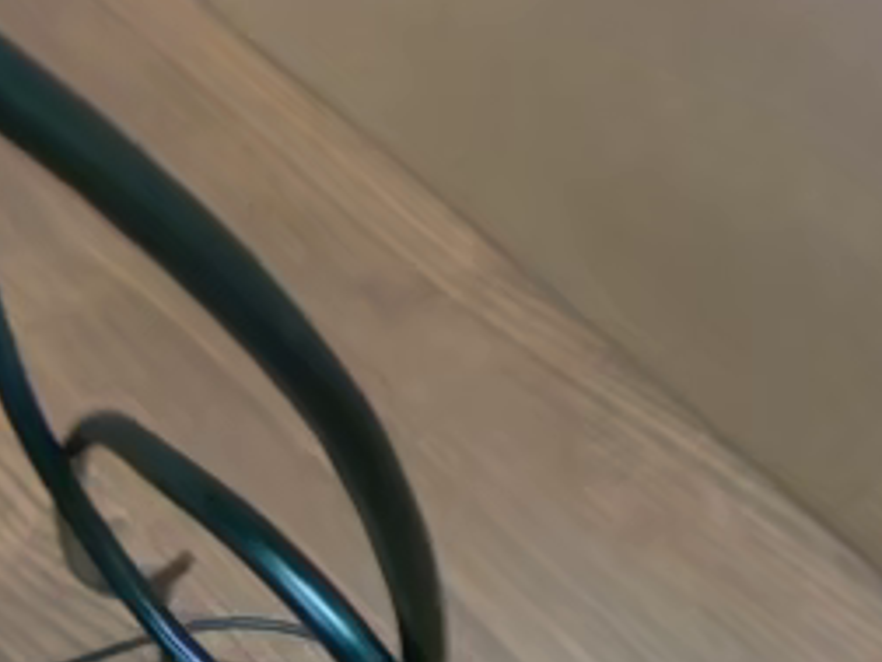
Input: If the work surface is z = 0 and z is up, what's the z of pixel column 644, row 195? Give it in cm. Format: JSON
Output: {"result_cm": 9.4}
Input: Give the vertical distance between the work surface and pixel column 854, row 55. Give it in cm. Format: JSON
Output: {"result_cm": 20.8}
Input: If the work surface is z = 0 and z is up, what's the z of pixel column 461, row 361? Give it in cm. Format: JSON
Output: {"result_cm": 0.0}
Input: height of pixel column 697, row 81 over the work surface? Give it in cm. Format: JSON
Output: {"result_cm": 16.0}
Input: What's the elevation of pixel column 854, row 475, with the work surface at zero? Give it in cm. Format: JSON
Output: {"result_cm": 3.9}
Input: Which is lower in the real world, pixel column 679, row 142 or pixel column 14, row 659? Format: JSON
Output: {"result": "pixel column 14, row 659"}
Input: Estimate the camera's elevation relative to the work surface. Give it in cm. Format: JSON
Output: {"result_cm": 46.5}
